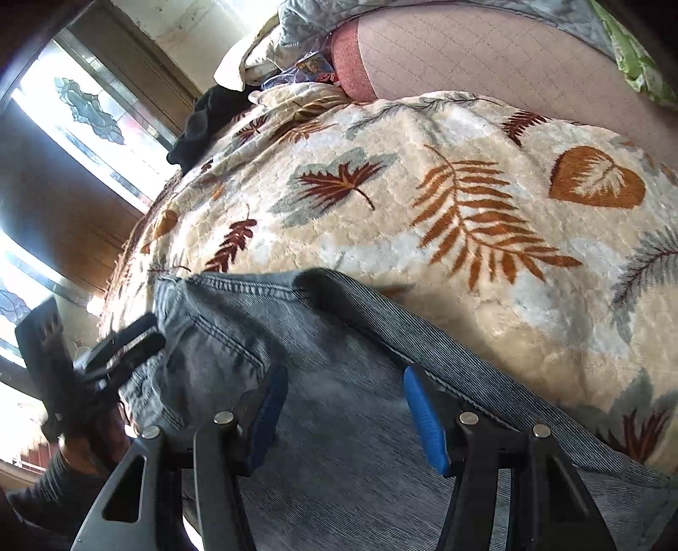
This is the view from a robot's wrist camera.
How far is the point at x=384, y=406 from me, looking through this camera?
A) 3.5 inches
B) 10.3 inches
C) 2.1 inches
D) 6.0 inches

D

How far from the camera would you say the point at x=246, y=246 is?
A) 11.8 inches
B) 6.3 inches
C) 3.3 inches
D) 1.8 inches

A

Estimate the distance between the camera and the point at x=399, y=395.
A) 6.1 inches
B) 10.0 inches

A

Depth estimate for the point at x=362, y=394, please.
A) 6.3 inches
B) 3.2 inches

A

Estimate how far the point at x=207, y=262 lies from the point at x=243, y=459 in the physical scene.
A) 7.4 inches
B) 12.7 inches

B

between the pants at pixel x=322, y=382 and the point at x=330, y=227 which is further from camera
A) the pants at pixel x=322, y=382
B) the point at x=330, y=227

B

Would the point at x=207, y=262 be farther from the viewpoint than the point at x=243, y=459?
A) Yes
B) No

A

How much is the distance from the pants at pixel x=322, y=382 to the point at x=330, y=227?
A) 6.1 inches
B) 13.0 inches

A

